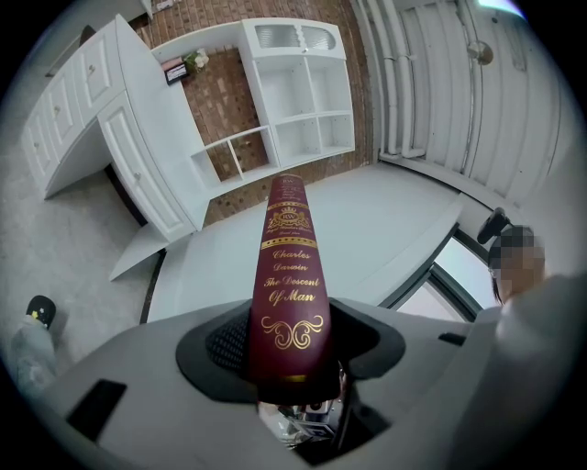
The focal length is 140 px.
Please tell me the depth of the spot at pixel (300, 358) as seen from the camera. About 63mm.
